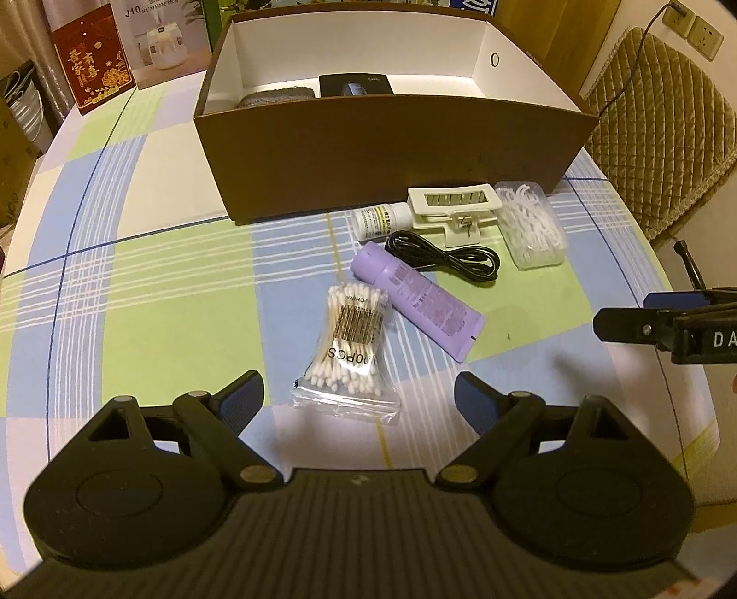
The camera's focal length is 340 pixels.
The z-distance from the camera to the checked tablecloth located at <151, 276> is 27 cm.
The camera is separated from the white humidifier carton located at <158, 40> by 34 cm.
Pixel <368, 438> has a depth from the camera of 22 cm.
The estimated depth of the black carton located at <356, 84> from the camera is 33 cm.
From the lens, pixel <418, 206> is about 28 cm away.
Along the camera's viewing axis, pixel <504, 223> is 30 cm out.
